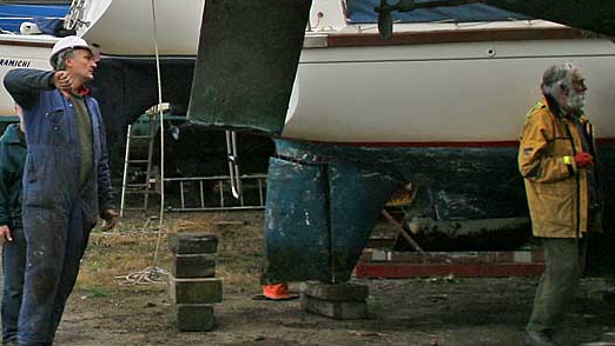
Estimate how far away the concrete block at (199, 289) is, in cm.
904.7
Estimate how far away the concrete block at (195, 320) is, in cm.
909.4
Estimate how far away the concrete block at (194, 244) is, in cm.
955.5
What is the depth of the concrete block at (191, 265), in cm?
914.1
